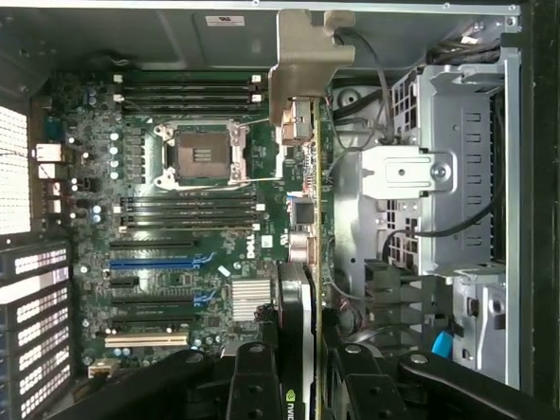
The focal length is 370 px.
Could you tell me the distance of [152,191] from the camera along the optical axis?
400 millimetres

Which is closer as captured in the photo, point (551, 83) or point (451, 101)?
point (551, 83)

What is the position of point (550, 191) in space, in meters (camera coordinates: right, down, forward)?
(0.202, -0.013, 0.277)

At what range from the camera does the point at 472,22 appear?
0.961 feet

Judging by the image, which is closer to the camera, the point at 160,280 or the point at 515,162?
the point at 515,162

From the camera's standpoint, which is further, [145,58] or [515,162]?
[145,58]

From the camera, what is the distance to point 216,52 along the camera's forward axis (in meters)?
0.360

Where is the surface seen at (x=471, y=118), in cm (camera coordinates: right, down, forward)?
(17.6, -8.4, 34.2)

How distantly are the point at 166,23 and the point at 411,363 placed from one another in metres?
0.304

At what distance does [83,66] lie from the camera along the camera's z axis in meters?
0.382

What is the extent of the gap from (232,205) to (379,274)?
0.168 meters

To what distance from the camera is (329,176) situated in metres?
0.417

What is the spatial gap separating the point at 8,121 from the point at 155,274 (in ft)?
0.651

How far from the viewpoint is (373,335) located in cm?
34.0

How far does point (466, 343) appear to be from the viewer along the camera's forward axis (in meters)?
0.340

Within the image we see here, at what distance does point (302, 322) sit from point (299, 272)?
0.84 inches

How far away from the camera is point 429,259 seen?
34.3cm

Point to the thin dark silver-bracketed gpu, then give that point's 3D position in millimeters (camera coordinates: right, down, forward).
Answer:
(294, 306), at (5, 35, 135)
